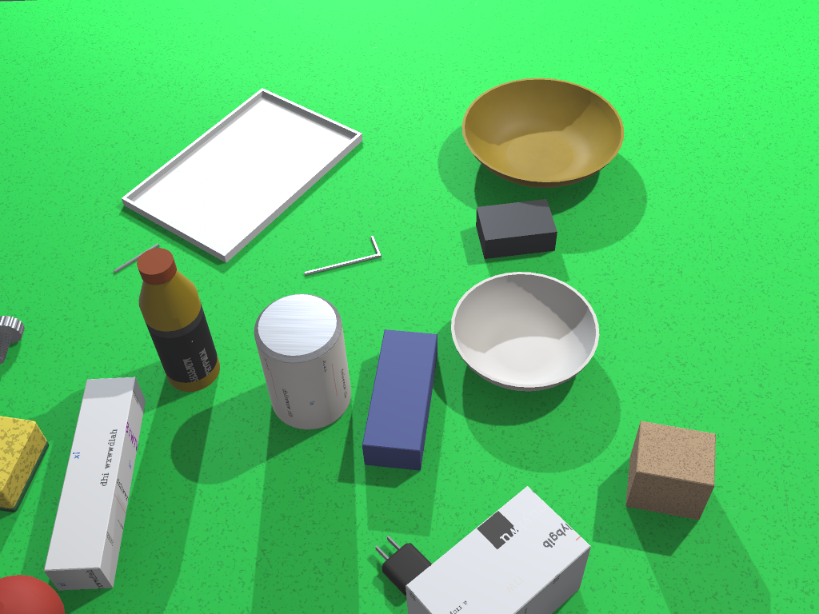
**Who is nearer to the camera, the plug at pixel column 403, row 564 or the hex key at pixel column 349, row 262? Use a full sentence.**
Of the plug at pixel column 403, row 564 and the hex key at pixel column 349, row 262, the one in front from the camera's view is the plug.

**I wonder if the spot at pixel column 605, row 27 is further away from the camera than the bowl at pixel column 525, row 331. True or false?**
true

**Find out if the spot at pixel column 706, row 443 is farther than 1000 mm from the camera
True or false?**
false

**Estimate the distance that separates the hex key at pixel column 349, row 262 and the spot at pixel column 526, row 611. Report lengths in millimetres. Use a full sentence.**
The estimated distance from the spot at pixel column 526, row 611 to the hex key at pixel column 349, row 262 is 426 mm.

